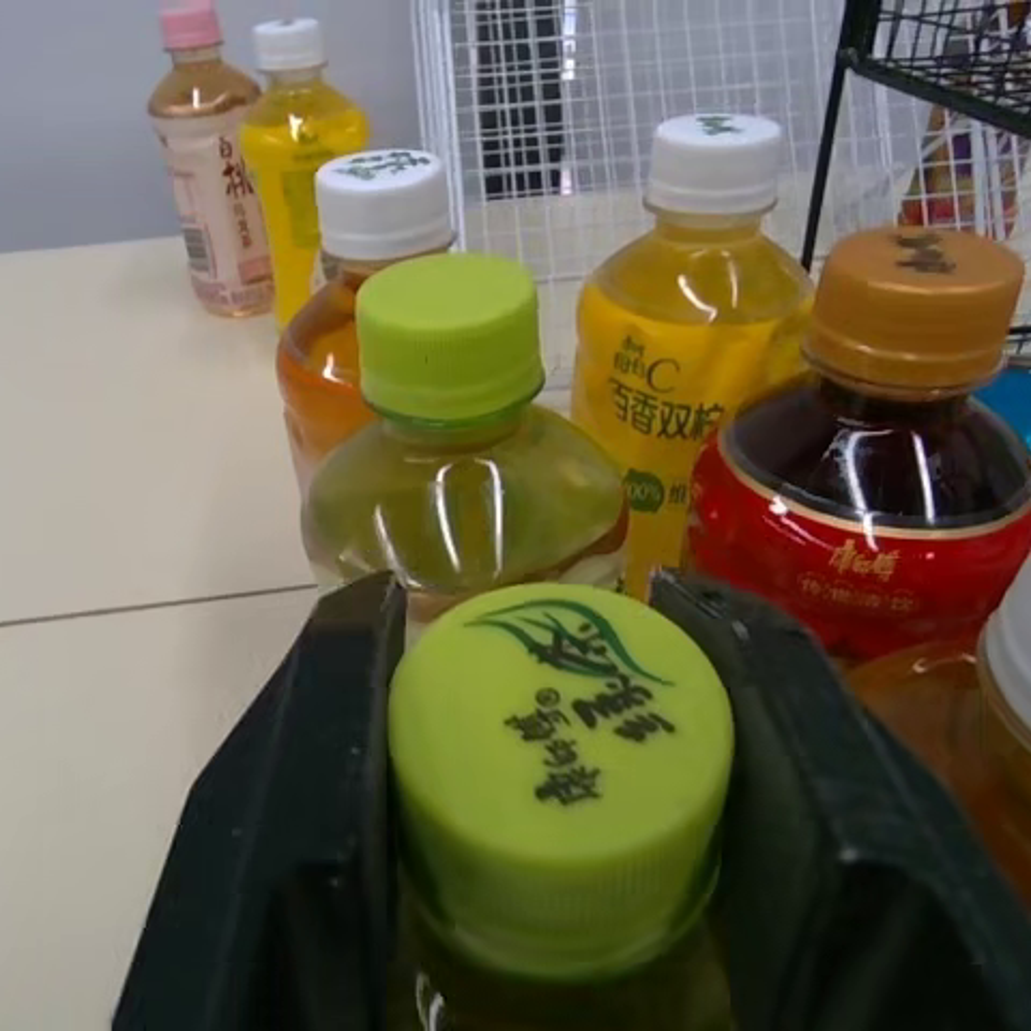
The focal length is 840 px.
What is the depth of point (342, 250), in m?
0.182
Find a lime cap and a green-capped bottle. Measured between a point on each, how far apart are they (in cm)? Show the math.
Lime cap: pixel (447, 331), depth ~ 12.0 cm
Green-capped bottle: pixel (563, 720), depth ~ 7.1 cm
Offset across the image ~ 4.5 cm
Depth offset = 12.0 - 7.1 = 4.9 cm
Distance = sqrt(offset across the image**2 + depth offset**2) = sqrt(4.5**2 + 4.9**2) = 6.7 cm
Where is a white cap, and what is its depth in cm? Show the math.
Position in the image: (716, 162)
Opposite edges: (651, 164), (778, 164)
Size in pixels = 778 - 651 = 127 px
Real size ~ 2.8 cm
Depth = focal length * real size / size in pixels = 840 * 2.8 / 127 = 18.5 cm
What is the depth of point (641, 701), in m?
0.073
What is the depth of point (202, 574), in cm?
32.1
